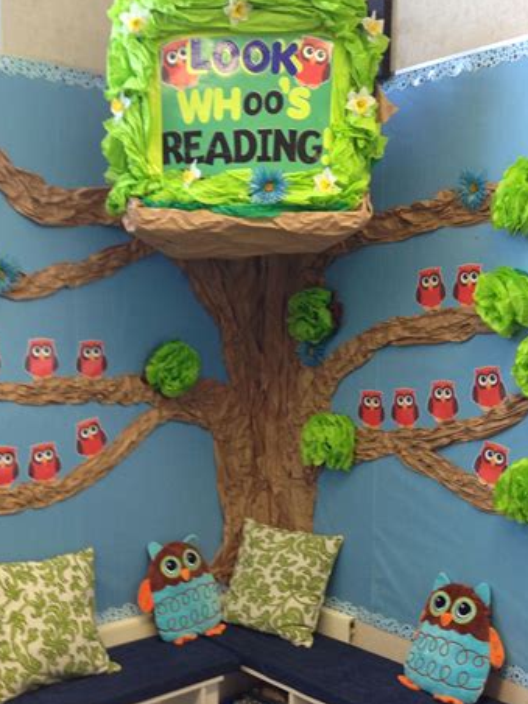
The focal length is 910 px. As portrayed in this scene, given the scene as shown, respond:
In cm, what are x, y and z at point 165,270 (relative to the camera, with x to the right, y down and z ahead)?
(-37, -31, 341)

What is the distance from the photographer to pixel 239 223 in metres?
2.69

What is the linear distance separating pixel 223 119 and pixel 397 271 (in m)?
0.85

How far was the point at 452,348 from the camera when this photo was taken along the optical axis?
3017mm

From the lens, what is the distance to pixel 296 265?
11.6ft

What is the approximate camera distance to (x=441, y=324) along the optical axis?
9.97 ft

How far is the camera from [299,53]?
8.98 feet

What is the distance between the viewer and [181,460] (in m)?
3.47

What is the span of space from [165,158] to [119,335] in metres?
0.78

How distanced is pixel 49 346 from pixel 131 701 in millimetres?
1206

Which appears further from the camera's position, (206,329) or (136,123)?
(206,329)

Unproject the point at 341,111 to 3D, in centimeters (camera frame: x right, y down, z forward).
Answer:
(23, -72, 275)

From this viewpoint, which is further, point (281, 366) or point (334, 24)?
point (281, 366)

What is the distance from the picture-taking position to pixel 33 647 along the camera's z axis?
2830 mm

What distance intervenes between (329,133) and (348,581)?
163 cm

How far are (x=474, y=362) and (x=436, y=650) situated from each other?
0.93m

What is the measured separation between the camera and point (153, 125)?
2736 mm

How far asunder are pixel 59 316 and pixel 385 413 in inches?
47.0

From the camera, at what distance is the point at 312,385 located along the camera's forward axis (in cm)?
348

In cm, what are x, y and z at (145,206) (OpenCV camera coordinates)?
(-35, -43, 271)
